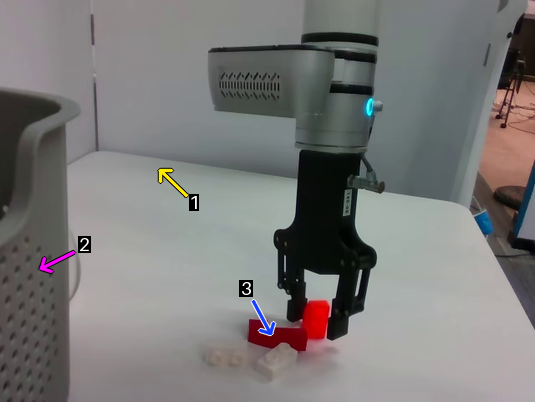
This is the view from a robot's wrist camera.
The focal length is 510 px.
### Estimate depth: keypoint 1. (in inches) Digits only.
30.4

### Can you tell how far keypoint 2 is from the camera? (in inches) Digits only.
10.4

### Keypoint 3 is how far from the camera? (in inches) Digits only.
16.0

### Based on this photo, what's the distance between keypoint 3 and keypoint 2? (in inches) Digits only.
7.8

